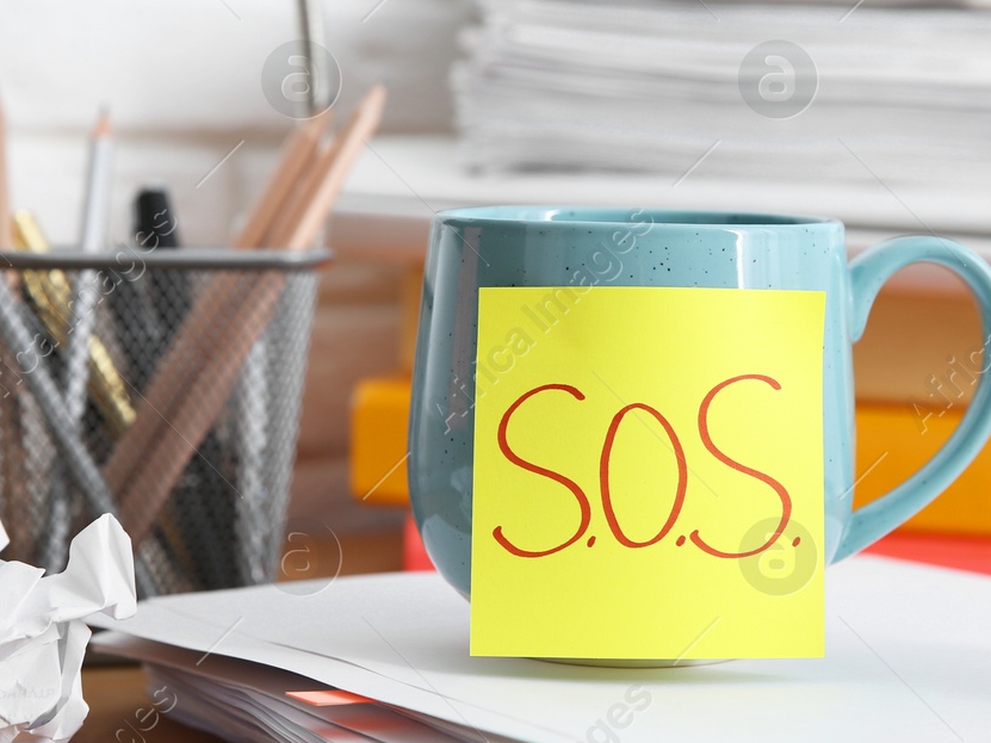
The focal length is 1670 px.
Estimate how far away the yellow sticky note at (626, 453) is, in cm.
45.5
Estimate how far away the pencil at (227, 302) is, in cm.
62.0
